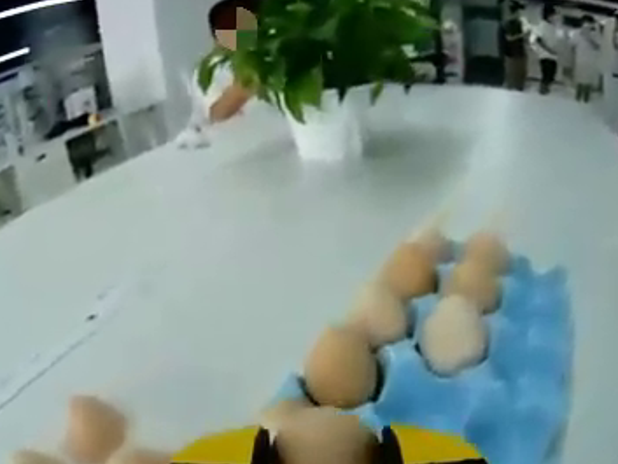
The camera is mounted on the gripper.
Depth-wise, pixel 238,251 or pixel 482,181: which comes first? pixel 238,251
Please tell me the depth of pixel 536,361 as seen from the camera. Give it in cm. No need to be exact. around 18 cm
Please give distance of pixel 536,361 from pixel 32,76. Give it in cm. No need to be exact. around 622 cm
